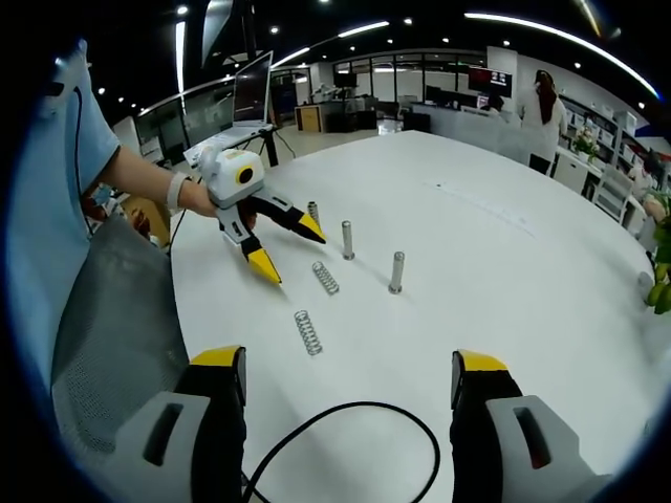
Estimate depth: point x=459, y=405. Roughly is fine.
71 millimeters

Point x=303, y=321 is how far from the camera? Roughly is fine.
235 millimeters

How far back from the lens is point x=413, y=128? Roughly is fine.
3929 millimeters

